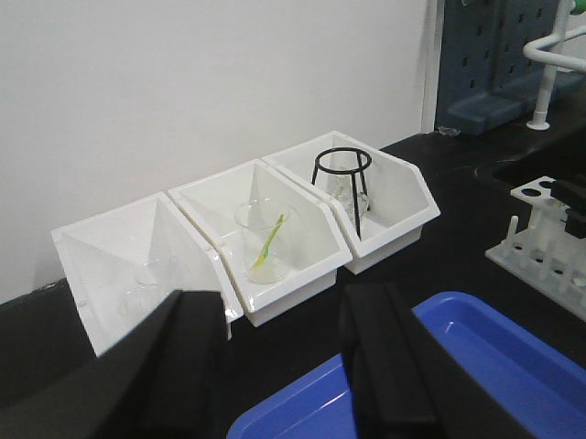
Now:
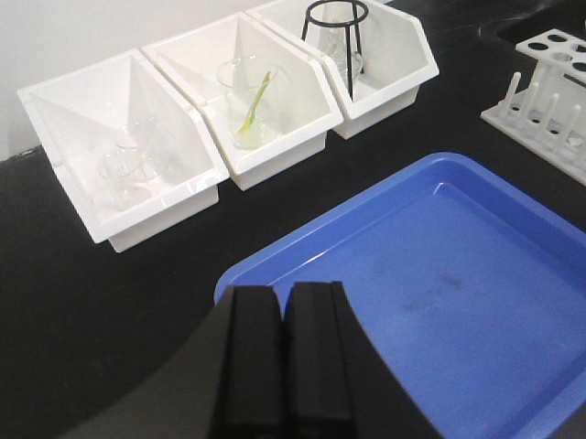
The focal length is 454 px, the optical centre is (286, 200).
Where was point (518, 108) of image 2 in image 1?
[521, 247]
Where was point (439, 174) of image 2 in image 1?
[448, 313]
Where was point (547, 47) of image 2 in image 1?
[539, 193]
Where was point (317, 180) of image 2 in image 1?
[329, 317]
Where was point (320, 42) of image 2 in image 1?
[328, 185]
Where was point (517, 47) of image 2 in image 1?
[512, 192]
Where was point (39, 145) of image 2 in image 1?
[63, 279]
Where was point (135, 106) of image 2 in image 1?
[157, 243]
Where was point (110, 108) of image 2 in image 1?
[134, 245]
